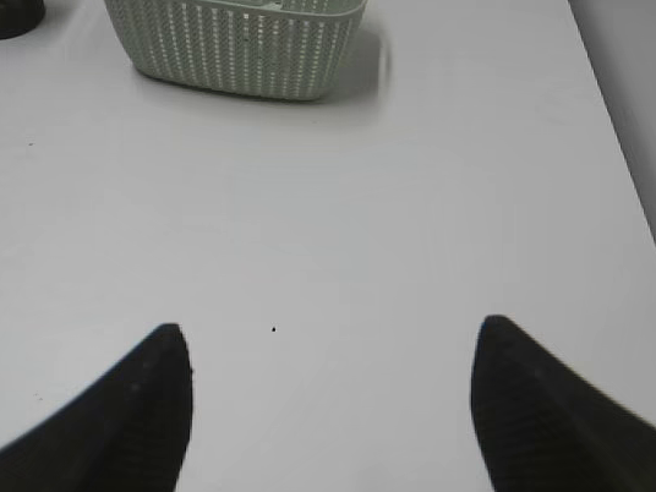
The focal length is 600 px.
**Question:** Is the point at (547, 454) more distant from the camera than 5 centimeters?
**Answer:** Yes

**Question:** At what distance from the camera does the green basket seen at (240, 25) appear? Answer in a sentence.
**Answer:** The estimated depth of the green basket seen at (240, 25) from the camera is 43.1 centimeters.

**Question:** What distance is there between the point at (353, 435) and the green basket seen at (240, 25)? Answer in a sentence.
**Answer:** The green basket seen at (240, 25) lies at a distance from the point at (353, 435) of about 29.0 centimeters.

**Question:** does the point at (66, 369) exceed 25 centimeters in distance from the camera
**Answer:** Yes

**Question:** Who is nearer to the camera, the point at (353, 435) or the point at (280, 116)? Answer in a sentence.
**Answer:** Of the point at (353, 435) and the point at (280, 116), the camera is closer to the point at (353, 435).

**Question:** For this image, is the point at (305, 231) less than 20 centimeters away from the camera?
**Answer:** No

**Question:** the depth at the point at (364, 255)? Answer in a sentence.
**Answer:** The estimated depth of the point at (364, 255) from the camera is 40.8 centimeters.

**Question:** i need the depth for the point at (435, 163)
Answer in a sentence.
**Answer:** Judging by eye, the point at (435, 163) is 46.9 centimeters from the camera.

